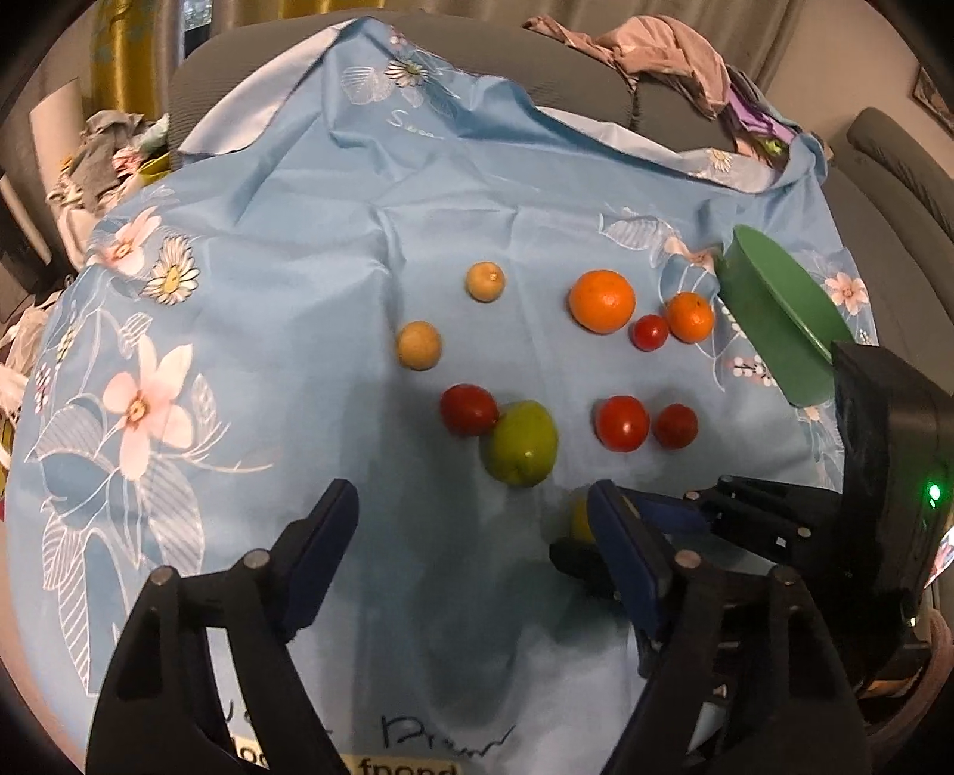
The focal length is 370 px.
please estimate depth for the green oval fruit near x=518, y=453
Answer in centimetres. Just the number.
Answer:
15.7
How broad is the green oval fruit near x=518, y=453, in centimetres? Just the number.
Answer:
3.2
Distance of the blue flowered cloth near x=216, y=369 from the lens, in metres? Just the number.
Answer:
0.169
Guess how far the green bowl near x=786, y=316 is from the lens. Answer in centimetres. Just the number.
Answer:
20.3
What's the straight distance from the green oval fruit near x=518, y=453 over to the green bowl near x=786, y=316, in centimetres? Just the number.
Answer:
24.1
